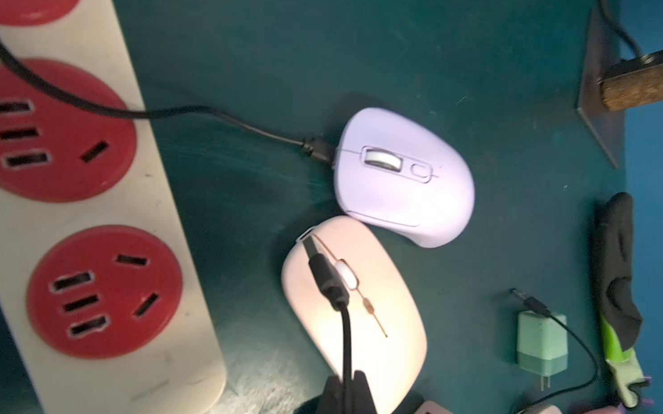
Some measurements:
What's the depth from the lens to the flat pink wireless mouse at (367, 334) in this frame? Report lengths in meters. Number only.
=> 0.144
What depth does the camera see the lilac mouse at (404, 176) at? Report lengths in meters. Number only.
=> 0.151
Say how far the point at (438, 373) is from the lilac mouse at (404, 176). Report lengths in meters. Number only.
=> 0.139
